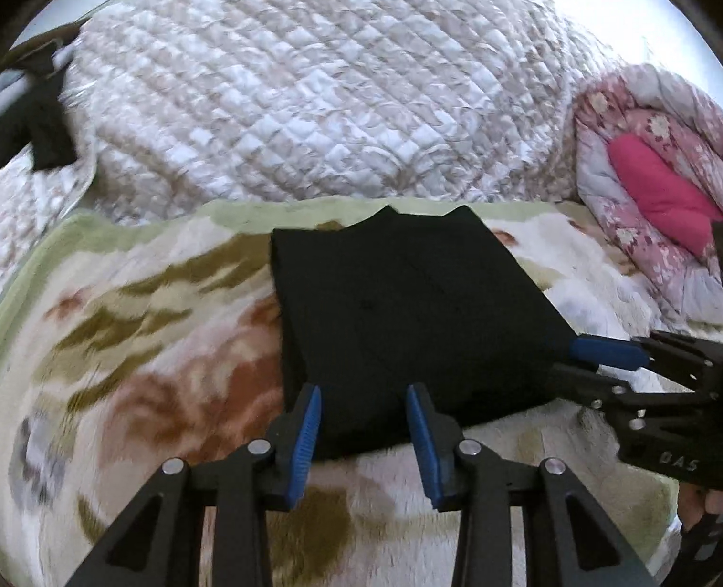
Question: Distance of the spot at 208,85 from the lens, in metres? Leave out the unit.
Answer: 0.277

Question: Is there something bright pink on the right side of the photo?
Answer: Yes, there is something bright pink on the right side.

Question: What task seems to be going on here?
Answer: A piece of dark cloth seems to be being folded with grippers.

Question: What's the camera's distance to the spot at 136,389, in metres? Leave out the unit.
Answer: 0.147

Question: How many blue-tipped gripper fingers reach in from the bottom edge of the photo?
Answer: Two blue-tipped fingers reach in from the bottom edge.

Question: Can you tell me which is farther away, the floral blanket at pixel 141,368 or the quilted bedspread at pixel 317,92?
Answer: quilted bedspread

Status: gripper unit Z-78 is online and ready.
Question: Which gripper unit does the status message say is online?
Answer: Unit Z-78

